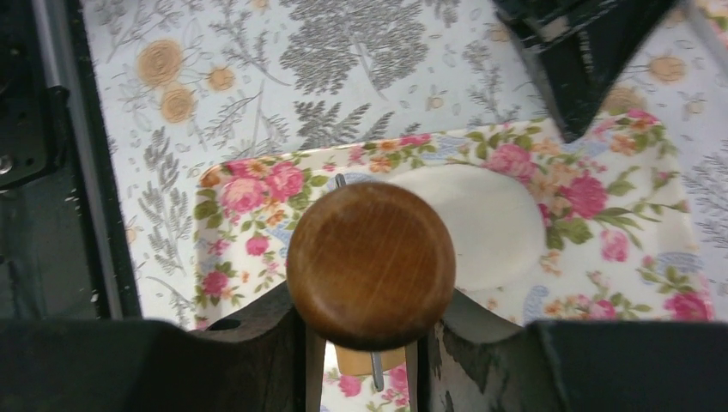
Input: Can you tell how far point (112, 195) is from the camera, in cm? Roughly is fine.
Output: 28
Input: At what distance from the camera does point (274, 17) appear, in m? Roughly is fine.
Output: 0.28
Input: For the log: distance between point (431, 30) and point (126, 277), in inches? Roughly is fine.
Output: 11
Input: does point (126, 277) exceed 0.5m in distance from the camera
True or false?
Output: false
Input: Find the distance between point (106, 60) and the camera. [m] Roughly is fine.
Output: 0.30
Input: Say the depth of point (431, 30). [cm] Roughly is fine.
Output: 26
